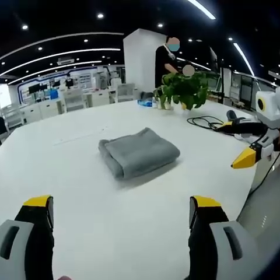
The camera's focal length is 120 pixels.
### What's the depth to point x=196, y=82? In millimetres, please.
651 millimetres.

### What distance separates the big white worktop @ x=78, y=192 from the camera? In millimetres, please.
242 millimetres.

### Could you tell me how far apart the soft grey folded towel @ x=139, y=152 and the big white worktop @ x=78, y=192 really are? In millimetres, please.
188 millimetres.

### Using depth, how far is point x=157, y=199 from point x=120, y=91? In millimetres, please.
2927 millimetres.

